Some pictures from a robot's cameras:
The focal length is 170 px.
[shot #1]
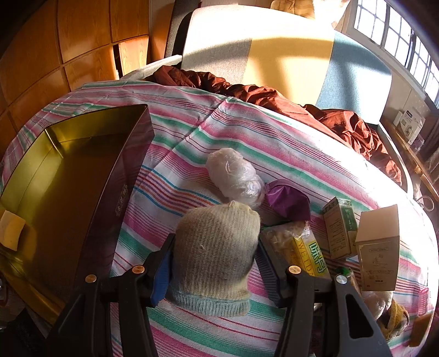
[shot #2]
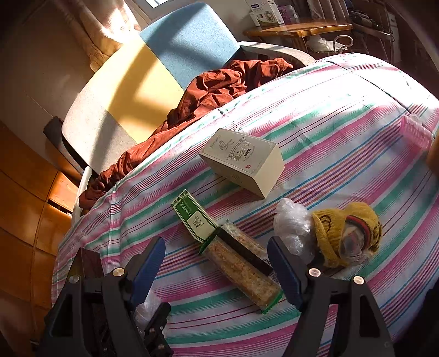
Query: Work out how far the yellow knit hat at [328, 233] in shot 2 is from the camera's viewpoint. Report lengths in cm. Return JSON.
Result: {"estimate_cm": 11.8}
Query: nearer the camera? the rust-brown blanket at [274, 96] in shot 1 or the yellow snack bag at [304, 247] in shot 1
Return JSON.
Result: {"estimate": "yellow snack bag"}
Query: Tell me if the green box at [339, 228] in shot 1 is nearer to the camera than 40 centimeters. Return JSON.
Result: {"estimate": true}
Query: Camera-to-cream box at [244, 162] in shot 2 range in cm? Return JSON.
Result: {"estimate_cm": 18.4}
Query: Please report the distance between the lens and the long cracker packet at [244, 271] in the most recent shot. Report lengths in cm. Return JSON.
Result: {"estimate_cm": 15.7}
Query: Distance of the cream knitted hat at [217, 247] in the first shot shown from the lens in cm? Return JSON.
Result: {"estimate_cm": 9.1}
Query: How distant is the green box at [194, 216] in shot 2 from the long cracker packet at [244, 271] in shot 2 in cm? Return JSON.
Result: {"estimate_cm": 8.8}
